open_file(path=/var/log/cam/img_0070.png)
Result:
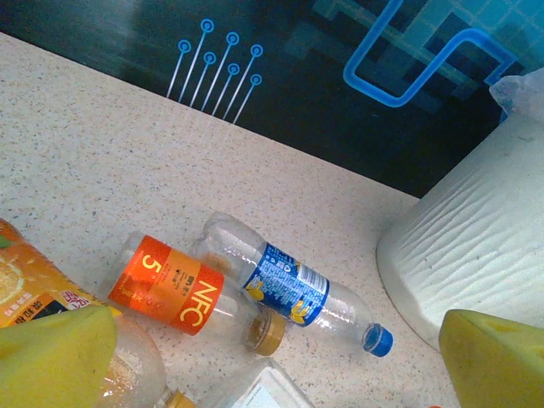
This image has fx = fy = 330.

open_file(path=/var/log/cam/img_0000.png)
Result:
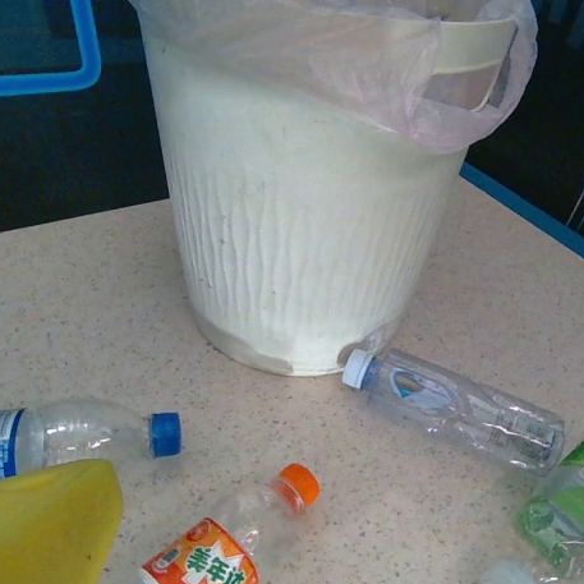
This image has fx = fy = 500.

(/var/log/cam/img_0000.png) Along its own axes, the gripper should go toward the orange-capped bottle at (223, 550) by 0.078 meters to the left and 0.173 meters down.
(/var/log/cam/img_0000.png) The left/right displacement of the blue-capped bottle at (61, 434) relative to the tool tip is 0.196 meters to the left.
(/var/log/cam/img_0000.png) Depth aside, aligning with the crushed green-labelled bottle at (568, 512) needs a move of 0.135 meters to the right and 0.195 meters down.
